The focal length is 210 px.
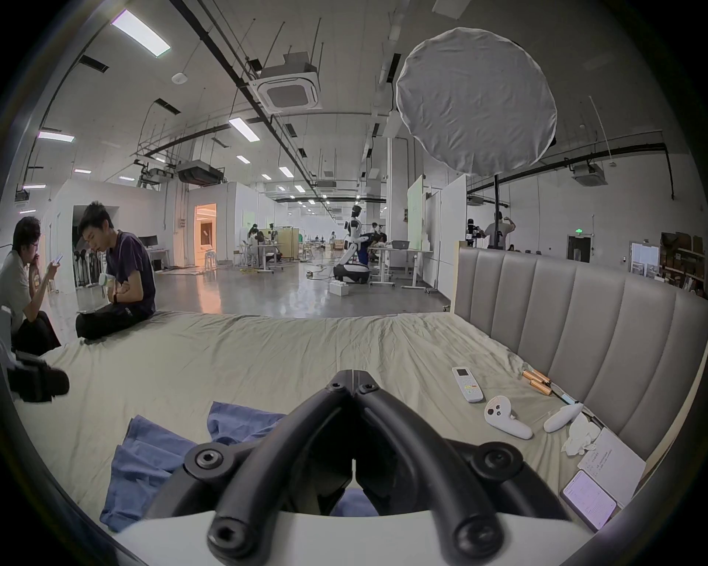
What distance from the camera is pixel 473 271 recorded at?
83.8 centimetres

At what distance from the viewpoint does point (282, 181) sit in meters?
6.975

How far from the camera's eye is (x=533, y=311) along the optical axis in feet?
1.626

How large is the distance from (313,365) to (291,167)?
7.910 meters

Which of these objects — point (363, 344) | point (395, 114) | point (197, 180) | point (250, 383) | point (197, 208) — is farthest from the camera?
point (197, 208)

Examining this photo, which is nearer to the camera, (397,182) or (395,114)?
(395,114)

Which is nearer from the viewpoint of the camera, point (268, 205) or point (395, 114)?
point (395, 114)

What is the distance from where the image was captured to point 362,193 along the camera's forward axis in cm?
704.6

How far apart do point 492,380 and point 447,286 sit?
269.5 centimetres

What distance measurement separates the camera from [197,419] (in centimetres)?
30.5

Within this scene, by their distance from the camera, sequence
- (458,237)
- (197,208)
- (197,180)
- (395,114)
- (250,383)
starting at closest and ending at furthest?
(250,383) < (458,237) < (395,114) < (197,180) < (197,208)

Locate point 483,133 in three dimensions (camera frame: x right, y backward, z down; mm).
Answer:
(642, -734, -747)

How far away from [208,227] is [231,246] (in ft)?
4.336

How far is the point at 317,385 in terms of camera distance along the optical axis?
490 mm

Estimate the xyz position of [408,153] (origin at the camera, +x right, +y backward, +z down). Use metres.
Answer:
(1.605, -5.315, -3.858)

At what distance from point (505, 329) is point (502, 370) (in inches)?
7.46

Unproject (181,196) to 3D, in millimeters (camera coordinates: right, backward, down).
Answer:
(-6033, -5269, -3030)

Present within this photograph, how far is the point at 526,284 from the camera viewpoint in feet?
1.734

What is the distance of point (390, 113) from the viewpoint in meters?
3.149

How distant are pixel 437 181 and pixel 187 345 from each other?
6963mm

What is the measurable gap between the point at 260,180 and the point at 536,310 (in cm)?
853.2

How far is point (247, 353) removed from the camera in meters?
0.614

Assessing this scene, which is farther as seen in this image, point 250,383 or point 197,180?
point 197,180
